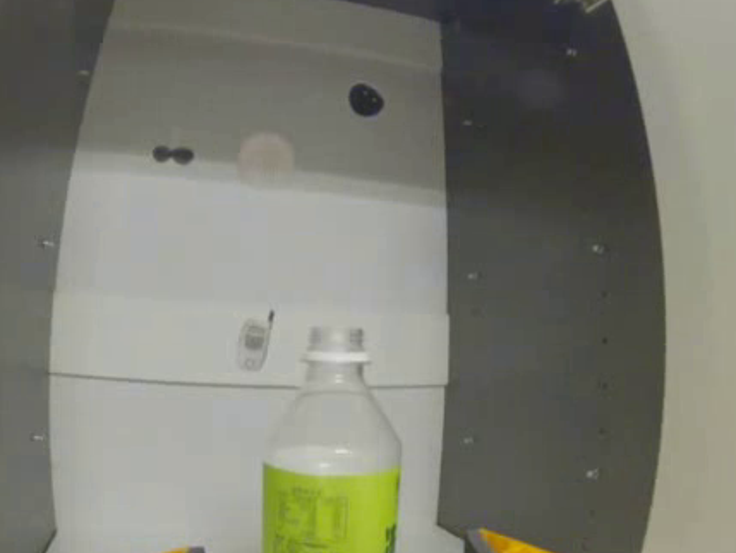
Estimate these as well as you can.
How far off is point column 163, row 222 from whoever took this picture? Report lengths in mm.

Approximately 422 millimetres.

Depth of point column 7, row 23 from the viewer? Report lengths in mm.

It's 195 millimetres away.

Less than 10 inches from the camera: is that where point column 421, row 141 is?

no

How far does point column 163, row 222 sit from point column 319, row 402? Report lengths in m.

Estimated: 0.271 metres.

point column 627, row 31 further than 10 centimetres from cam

yes

